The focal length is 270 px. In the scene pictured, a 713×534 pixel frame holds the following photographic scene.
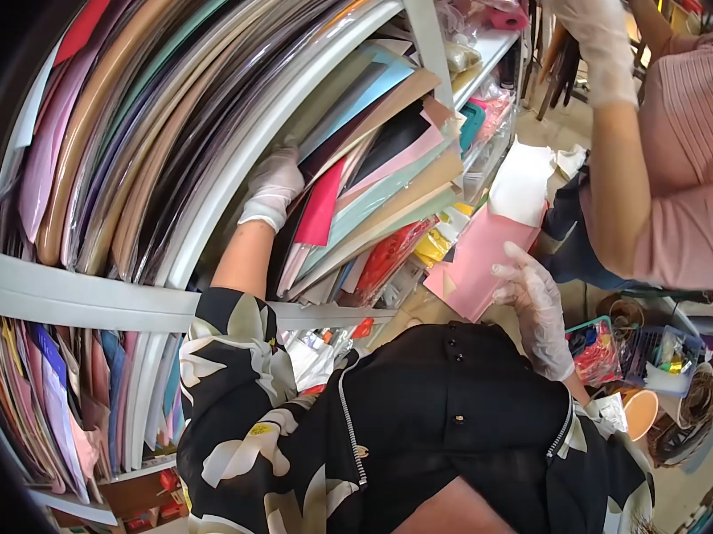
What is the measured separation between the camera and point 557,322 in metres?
0.272

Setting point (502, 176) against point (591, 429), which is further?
point (502, 176)

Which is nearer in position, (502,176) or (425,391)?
(425,391)

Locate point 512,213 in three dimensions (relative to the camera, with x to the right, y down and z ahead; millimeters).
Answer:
(720, -252, 1104)

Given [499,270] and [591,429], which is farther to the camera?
[499,270]

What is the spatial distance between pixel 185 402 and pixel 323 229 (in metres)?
0.347

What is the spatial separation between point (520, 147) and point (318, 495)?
145.3 centimetres

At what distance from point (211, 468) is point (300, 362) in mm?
658

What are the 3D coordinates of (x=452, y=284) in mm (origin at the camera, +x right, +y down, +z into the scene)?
(452, 83, 1236)

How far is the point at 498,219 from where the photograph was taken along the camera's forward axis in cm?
116.4

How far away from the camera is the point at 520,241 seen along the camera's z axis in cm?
107.8

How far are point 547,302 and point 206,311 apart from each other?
41.7 cm

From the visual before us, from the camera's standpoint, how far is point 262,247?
342mm

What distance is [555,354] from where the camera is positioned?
0.900 ft

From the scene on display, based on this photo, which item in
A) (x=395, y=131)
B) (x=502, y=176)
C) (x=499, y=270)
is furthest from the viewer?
(x=502, y=176)

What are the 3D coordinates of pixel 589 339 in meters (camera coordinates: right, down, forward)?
(0.952, 0.306, 0.787)

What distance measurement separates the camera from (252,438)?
0.179 meters

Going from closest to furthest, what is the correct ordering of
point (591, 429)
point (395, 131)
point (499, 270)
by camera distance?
point (591, 429), point (499, 270), point (395, 131)

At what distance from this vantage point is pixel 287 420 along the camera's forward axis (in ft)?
0.748

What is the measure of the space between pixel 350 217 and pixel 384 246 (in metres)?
0.380

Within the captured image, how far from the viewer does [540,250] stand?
3.604 ft

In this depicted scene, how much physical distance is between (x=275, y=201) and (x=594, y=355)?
1.271 meters

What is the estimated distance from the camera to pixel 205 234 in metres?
0.305
